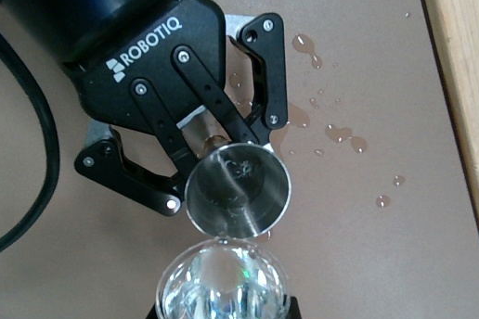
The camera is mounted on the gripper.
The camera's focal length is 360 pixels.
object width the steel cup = 44 mm.
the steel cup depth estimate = 157 mm.
